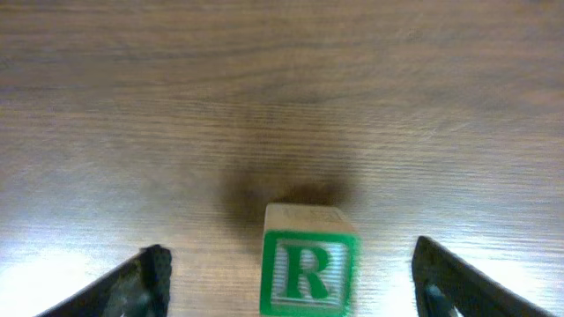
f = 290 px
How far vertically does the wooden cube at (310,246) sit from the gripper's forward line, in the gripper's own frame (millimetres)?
up: 9 millimeters
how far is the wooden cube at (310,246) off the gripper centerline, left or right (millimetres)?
right: 10 millimeters
